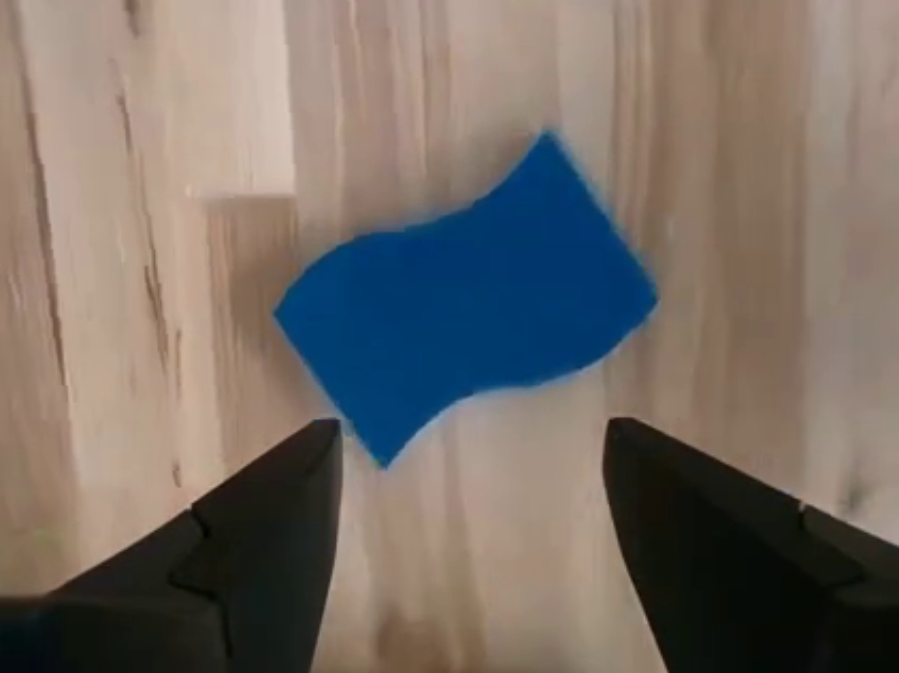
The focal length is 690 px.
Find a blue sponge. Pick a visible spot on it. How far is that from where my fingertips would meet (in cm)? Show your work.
Where the fingertips would meet: pixel (485, 444), depth ≈ 10.9 cm
Blue sponge: pixel (482, 301), depth ≈ 21.0 cm
Forward = object depth - fingertip depth = 21.0 - 10.9 = 10.1 cm
Right of the fingertips ≈ 0.9 cm
Down from the fingertips ≈ -2.6 cm
Distance = √(forward² + right² + down²) = √(10.1² + 0.9² + (-2.6)²) = 10.5 cm
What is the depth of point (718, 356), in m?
0.222
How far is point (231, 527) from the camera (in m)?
0.070
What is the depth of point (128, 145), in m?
0.230
